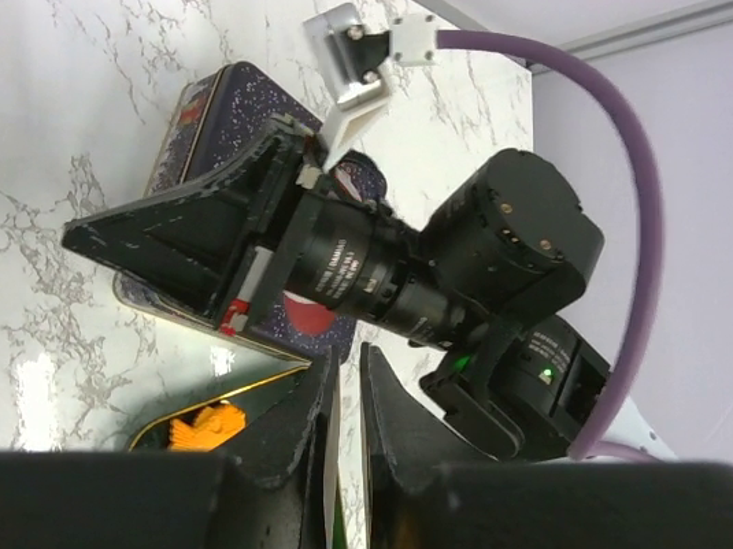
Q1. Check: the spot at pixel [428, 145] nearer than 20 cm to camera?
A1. nope

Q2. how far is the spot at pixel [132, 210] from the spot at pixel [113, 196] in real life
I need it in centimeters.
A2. Estimated: 11.0 cm.

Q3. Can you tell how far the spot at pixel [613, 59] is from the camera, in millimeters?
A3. Roughly 800 mm.

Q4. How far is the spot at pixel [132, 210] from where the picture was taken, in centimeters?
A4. Estimated at 25.0 cm.

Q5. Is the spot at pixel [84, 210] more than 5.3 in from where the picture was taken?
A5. yep

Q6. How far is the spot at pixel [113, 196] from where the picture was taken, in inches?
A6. Depth: 13.5 in.

